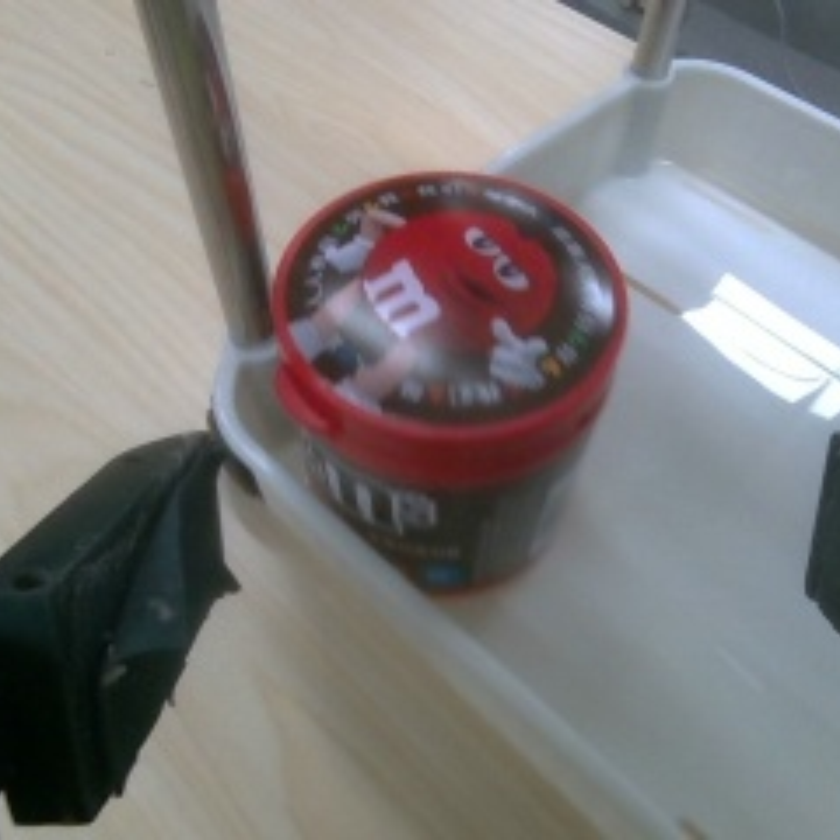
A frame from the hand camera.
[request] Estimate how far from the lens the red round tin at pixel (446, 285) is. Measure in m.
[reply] 0.136 meters
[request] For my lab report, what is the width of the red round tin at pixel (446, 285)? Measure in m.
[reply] 0.061 meters
